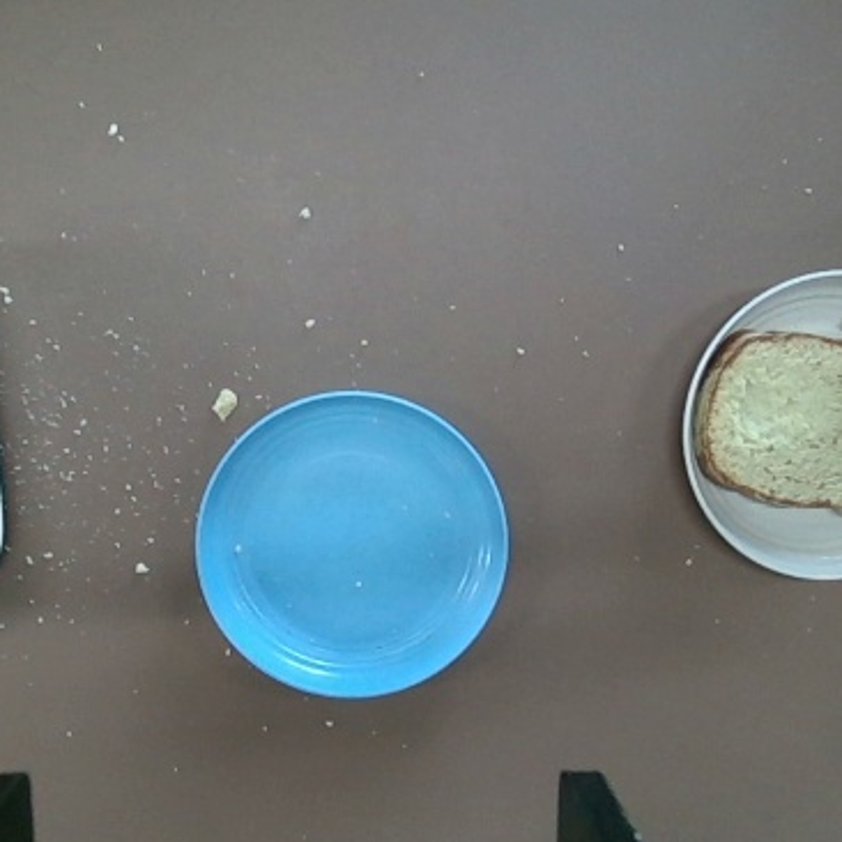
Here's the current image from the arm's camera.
(1) How far is the blue plate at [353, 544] from where the fingertips are, in cm?
Solution: approx 42.1 cm
